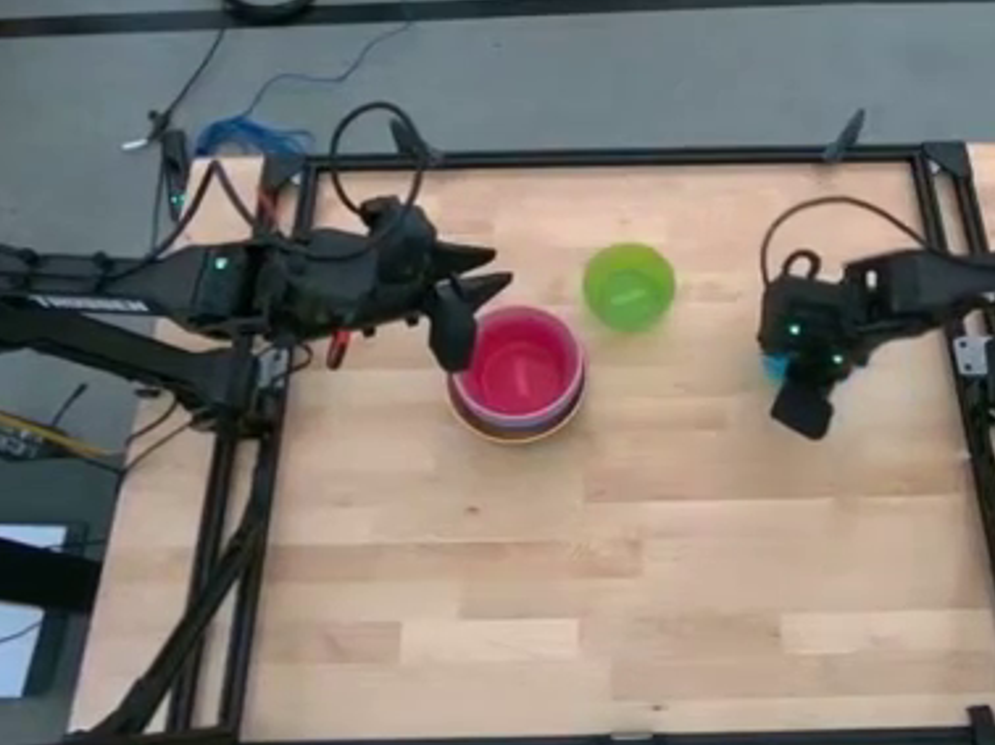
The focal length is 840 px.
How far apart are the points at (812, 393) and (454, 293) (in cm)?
39.7
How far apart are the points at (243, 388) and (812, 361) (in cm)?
61.9
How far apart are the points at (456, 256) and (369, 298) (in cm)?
11.2
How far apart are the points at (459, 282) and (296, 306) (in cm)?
14.1
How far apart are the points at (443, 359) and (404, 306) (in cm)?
6.2
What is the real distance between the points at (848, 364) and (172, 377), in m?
0.702
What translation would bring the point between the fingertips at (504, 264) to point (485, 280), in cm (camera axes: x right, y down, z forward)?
-1.2, 1.5, -3.8
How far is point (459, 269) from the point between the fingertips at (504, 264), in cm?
4.4
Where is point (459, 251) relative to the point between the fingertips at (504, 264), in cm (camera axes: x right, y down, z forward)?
-4.1, -1.2, -1.4
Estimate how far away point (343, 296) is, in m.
0.637
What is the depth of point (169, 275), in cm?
67.4
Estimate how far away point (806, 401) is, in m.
0.883
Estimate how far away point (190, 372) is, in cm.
88.3
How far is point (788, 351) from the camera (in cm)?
88.2
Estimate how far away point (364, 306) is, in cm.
71.6
